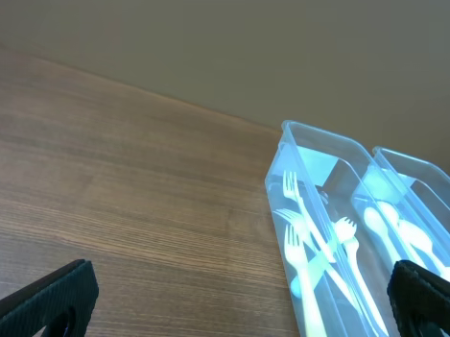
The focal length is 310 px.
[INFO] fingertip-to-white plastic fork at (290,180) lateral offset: Right by 5.3 cm
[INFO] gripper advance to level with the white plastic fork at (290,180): 25.1 cm
